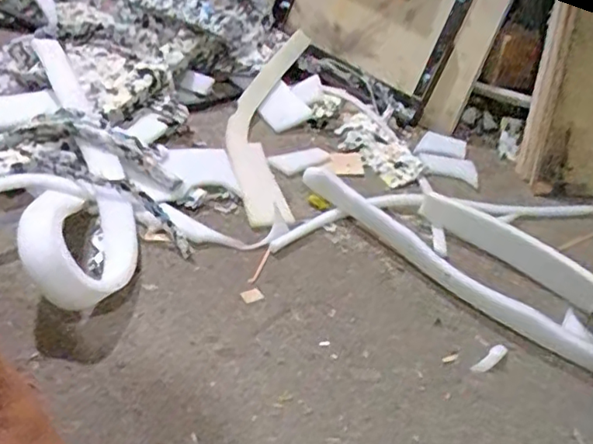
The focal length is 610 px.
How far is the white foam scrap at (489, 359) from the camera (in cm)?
59.9
